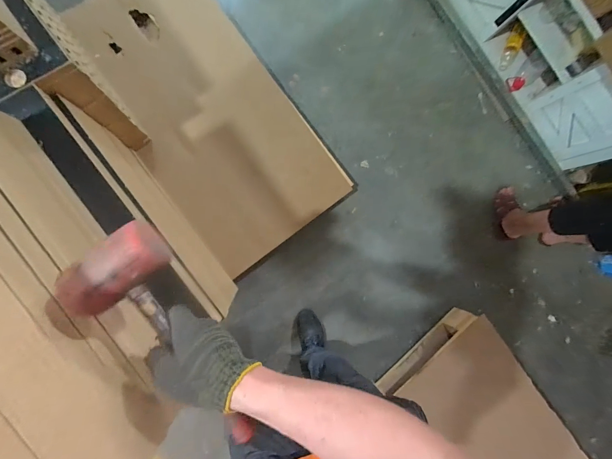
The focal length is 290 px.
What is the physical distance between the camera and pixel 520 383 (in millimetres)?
1125

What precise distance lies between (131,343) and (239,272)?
587 mm

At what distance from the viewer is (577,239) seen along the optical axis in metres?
1.345

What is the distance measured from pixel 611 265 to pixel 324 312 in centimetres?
153.6

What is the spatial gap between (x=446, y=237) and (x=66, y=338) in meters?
1.346

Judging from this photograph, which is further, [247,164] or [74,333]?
[247,164]

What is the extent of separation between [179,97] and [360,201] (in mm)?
795

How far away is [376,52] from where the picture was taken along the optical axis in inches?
51.24

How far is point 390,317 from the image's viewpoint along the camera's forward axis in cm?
126.9

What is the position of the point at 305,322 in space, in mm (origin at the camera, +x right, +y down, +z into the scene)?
(-3, 363, 1124)

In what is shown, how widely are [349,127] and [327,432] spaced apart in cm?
114.1

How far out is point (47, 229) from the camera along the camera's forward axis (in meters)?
0.419

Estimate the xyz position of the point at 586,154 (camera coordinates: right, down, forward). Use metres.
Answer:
(1.280, -0.341, 1.314)

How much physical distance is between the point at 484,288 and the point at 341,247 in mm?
811

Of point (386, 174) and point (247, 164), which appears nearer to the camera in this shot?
point (247, 164)

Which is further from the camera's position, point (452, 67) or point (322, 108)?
point (452, 67)

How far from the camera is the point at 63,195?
51.3 centimetres

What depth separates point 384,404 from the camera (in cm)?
29.6

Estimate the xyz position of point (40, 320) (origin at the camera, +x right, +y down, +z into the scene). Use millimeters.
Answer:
(-290, 100, 314)

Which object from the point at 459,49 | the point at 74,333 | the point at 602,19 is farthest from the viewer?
the point at 459,49

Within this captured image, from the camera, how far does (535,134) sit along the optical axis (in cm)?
136.2

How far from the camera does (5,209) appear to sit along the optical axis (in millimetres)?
372

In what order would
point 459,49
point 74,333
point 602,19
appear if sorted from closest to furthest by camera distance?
point 74,333 < point 602,19 < point 459,49
